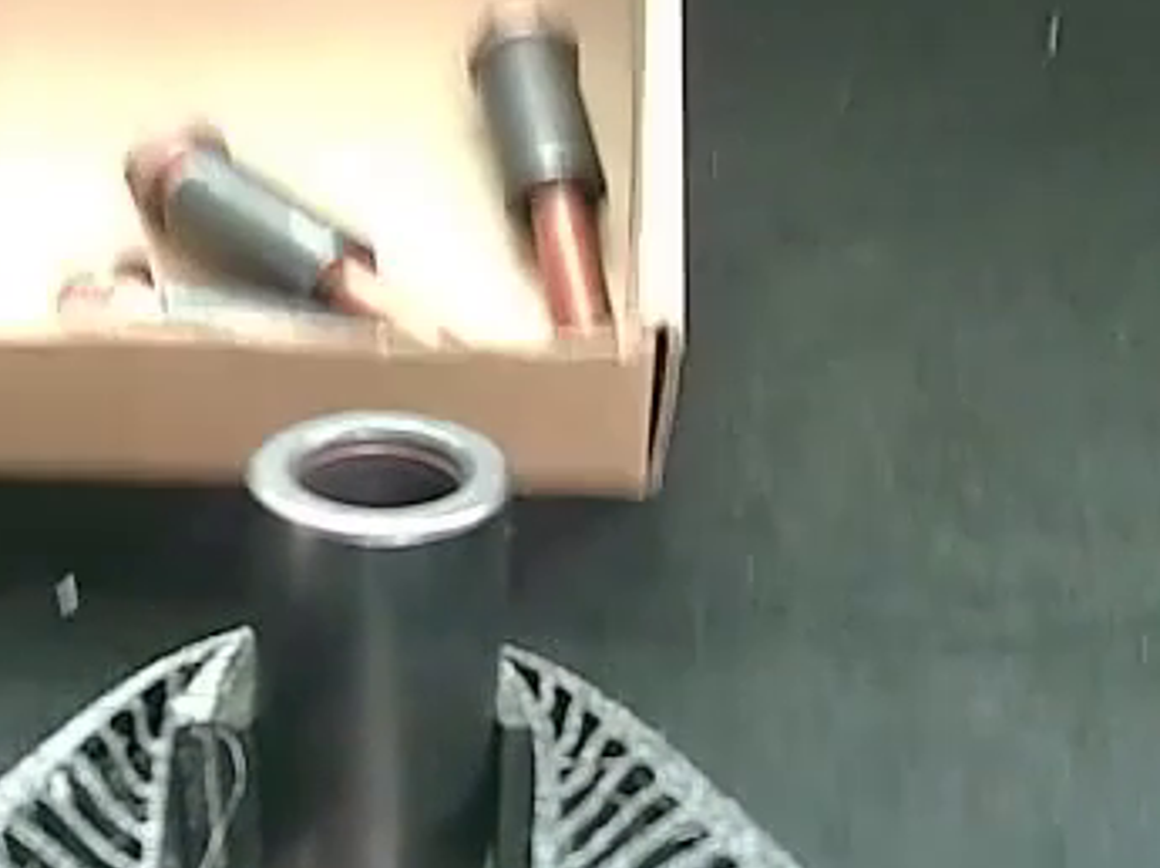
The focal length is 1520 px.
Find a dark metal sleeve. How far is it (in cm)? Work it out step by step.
Position in the image: (371, 647)
Endpoints: (263, 668), (495, 677)
Apparent size = sqrt((495 - 263)^2 + (677 - 668)^2) = 232 px
Physical size: about 1.8 cm
Distance from the camera = focal length * physical size / apparent size = 1520 * 1.8 / 232 = 11.8 cm
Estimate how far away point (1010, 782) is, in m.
0.219
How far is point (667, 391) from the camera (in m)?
0.231
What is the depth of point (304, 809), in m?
0.118
